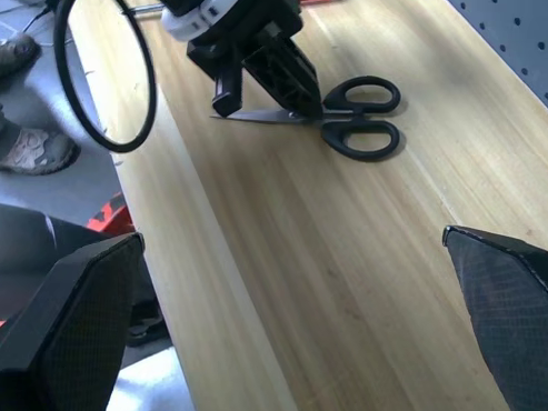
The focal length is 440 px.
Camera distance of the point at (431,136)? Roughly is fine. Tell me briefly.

The point at (431,136) is at a depth of 12 inches.

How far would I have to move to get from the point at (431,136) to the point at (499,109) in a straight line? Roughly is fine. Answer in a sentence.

distance from the point at (431,136) to the point at (499,109) is roughly 2 inches

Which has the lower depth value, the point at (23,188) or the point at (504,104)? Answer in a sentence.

When the point at (23,188) and the point at (504,104) are compared by distance to the camera, the closer is the point at (504,104).

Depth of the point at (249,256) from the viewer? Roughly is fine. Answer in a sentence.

The distance between the camera and the point at (249,256) comes out to 11 inches.

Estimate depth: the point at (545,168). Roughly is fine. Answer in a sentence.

From the lens, the point at (545,168) is about 11 inches away.

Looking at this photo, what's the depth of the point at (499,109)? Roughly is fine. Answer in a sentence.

From the viewpoint of this photo, the point at (499,109) is 12 inches away.

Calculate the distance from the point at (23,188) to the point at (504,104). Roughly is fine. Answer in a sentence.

The point at (504,104) lies at a distance from the point at (23,188) of about 45 inches.

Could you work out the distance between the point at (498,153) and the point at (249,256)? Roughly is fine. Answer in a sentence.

Taking depth into account, the point at (498,153) and the point at (249,256) are 7 inches apart.

